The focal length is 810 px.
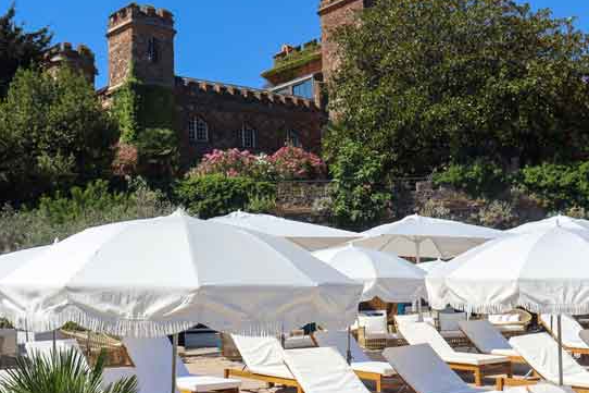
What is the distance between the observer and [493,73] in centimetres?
2807

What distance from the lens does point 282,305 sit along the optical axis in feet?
14.6

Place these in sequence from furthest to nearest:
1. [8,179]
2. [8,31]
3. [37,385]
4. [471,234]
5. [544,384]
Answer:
1. [8,31]
2. [8,179]
3. [471,234]
4. [544,384]
5. [37,385]

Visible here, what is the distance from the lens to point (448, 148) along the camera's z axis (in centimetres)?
2923

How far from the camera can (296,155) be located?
3102 cm

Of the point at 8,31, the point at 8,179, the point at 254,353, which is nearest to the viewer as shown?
the point at 254,353

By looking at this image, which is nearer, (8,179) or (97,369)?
(97,369)

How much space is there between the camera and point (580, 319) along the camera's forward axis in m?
17.8

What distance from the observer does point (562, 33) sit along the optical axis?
28920 millimetres

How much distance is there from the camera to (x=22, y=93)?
27.4m

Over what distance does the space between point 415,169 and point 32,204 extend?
13427 millimetres

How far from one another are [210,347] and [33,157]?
39.6 ft

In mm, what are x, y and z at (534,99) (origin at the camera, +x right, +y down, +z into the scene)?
(8203, -3310, 27693)

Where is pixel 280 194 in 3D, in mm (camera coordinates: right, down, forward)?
(-459, -75, 27714)

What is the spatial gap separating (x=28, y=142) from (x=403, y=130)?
12583mm

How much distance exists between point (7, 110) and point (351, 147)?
11642 millimetres

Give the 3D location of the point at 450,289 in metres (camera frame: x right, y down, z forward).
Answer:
(1.35, 0.80, 7.04)

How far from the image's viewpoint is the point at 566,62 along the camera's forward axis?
92.1 ft

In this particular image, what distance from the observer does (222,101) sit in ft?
115

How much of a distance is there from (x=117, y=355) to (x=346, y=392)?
171 inches

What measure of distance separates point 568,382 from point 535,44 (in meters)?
21.6

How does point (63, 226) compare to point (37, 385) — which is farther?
point (63, 226)
